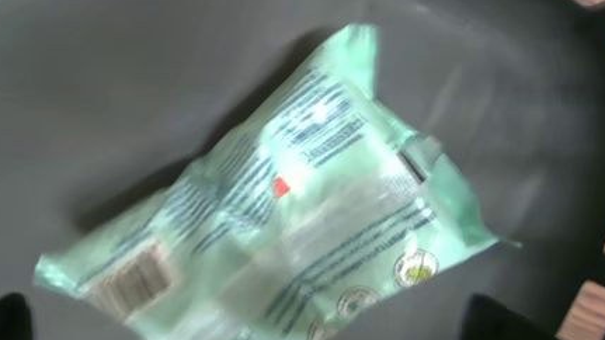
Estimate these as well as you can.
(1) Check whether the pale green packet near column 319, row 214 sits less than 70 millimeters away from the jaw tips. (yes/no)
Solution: Yes
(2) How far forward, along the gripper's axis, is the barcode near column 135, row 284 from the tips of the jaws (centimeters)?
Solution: 3.3 centimeters
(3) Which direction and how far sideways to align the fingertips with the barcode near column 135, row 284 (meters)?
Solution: Left: 0.029 meters
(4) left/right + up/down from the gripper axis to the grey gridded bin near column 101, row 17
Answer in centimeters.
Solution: Left: 4.7 centimeters and up: 4.7 centimeters
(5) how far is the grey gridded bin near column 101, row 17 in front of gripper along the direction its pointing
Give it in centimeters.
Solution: 9.3 centimeters
